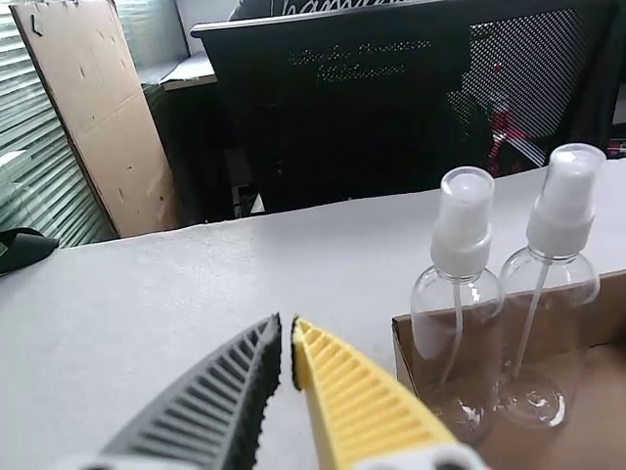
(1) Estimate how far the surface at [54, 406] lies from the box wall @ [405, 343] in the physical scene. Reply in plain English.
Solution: About 277 millimetres.
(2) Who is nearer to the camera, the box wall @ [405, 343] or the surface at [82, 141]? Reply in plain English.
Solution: The box wall @ [405, 343] is nearer the lens.
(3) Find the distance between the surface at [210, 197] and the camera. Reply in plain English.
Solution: 2279 millimetres from the camera.
